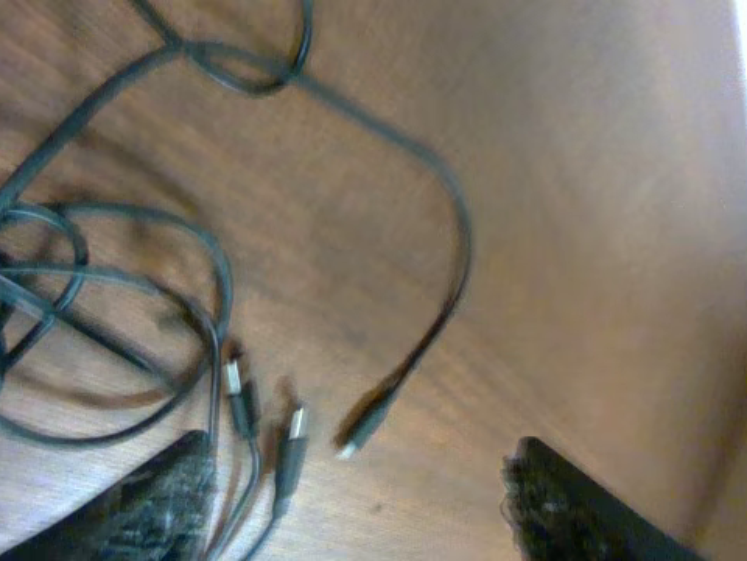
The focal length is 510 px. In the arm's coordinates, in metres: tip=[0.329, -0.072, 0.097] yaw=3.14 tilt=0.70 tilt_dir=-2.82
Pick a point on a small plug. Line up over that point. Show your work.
Small plug: pixel (369, 419)
Going straight down, the gripper lands at: (173, 314)
Gap right in the picture ≈ 0.092 m
Gap up in the picture ≈ -0.074 m
Picture right, in the arm's axes = (cos(yaw), sin(yaw)) = (cos(3.14), sin(3.14)) = (-1.000, 0.002)
Picture up, in the arm's axes = (-sin(yaw), cos(yaw)) = (-0.002, -1.000)
Move = gap right · picture right + gap up · picture up = 0.092 · (-1.000, 0.002) + (-0.074) · (-0.002, -1.000) = (-0.092, 0.074) m
Target = tip + move = (0.329, -0.072) + (-0.092, 0.074) = (0.237, 0.002) m
Length of the move = √((-0.092)² + 0.074²) = 0.118 m
Lined up before the move (within 0.02 m)? 0.118 ≥ 0.02, so no
